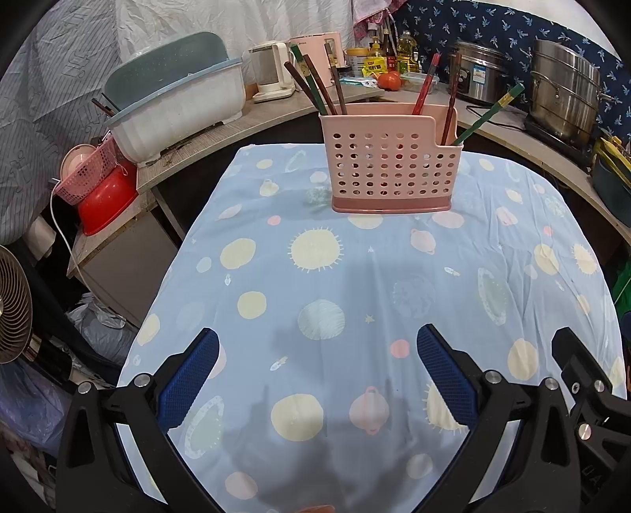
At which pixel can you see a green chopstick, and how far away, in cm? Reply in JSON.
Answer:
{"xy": [490, 113], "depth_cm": 18.1}

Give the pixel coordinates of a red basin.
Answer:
(105, 201)

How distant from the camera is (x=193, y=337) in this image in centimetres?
24.2

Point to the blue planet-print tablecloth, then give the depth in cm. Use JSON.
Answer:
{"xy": [354, 284], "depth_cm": 26.9}

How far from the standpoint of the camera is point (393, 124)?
0.240 meters

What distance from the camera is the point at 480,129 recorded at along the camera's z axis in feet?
1.597

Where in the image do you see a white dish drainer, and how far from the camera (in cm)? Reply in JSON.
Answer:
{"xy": [177, 115], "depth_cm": 46.7}

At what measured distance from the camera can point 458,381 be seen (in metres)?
0.065

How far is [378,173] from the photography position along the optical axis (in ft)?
0.977

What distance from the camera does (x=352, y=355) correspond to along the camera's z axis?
0.711 ft

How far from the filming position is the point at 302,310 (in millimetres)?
257

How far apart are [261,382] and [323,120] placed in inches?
11.49

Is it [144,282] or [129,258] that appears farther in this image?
[144,282]

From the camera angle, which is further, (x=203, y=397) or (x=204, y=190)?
(x=204, y=190)

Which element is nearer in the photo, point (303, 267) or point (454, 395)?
point (454, 395)

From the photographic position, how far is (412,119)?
0.231 m

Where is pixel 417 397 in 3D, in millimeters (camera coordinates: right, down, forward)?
(91, 126, 178)

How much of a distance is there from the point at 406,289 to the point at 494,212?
0.699 ft

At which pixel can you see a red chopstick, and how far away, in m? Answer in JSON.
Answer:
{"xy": [425, 85], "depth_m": 0.241}

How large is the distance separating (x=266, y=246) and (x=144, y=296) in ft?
1.960

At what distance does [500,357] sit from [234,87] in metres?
0.769

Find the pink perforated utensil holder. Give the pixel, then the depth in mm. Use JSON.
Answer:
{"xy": [390, 158], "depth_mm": 277}

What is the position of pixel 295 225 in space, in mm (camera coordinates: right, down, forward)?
(-28, -43, 341)
